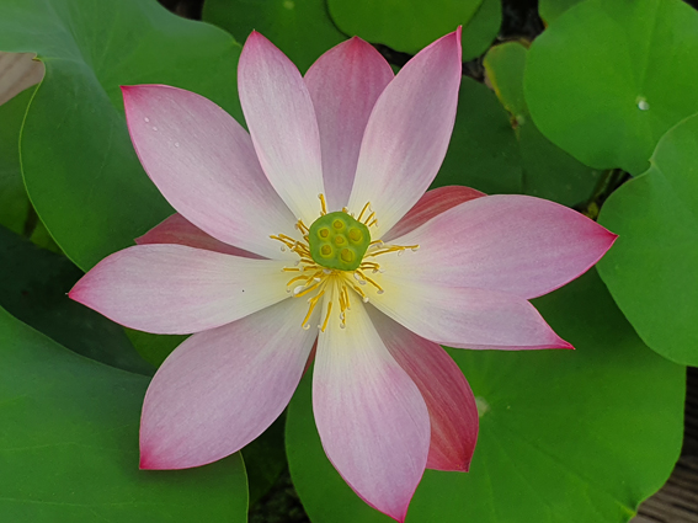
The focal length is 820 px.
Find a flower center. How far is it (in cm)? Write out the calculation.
Location: (335, 261)
Edges: (302, 326), (367, 203)
Size in the image = sqrt((367 - 302)^2 + (326 - 203)^2) = 139 px
Actual size: about 4.9 cm
Depth = focal length * actual size / size in the image = 820 * 4.9 / 139 = 28.9 cm
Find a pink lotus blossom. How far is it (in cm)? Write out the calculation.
Location: (310, 297)
Edges: (144, 167), (569, 345)
Size in the image = sqrt((569 - 144)^2 + (345 - 167)^2) = 461 px
Actual size: about 16.1 cm
Depth = focal length * actual size / size in the image = 820 * 16.1 / 461 = 28.6 cm
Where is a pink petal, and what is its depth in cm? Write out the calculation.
Location: (504, 246)
Edges: (390, 261), (614, 239)
Size in the image = sqrt((614 - 390)^2 + (261 - 239)^2) = 225 px
Actual size: about 7.6 cm
Depth = focal length * actual size / size in the image = 820 * 7.6 / 225 = 27.7 cm
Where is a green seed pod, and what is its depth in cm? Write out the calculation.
Location: (339, 241)
Edges: (308, 233), (365, 250)
Size in the image = sqrt((365 - 308)^2 + (250 - 233)^2) = 59 px
Actual size: about 2.0 cm
Depth = focal length * actual size / size in the image = 820 * 2.0 / 59 = 27.8 cm
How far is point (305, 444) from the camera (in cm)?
35.0
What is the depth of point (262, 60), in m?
0.29
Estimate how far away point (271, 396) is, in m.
0.28
